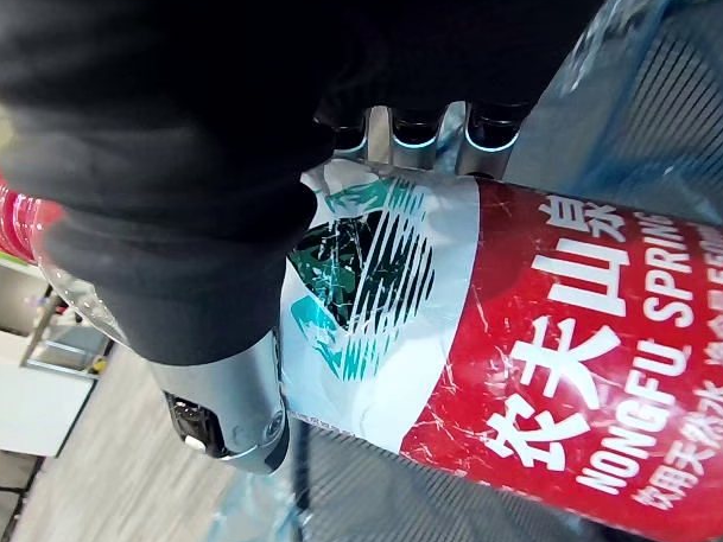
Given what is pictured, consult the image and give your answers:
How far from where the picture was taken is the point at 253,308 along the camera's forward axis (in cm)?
6.7

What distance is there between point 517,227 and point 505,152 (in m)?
0.068

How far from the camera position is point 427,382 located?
0.256 feet

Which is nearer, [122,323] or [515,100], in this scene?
[122,323]

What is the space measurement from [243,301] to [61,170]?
3.2cm

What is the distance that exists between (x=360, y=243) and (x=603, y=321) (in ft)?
0.166

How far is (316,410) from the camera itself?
9.4cm

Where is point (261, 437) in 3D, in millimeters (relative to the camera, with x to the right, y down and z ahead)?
(-25, 41, 86)

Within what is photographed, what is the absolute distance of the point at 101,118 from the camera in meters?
0.042

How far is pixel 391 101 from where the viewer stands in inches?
3.17

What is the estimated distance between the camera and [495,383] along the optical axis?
0.235 ft

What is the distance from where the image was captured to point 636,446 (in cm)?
7.1

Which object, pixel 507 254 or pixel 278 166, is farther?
pixel 507 254

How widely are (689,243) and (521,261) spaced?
3.6 cm

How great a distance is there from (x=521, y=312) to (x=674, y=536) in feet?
0.218

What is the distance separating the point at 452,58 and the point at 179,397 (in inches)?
3.46

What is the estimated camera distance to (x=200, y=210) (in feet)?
0.162

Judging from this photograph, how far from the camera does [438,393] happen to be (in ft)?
0.254

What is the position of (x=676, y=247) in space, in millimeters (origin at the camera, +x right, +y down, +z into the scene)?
(64, -5, 74)

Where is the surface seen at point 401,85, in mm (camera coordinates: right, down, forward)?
(8, -39, 77)
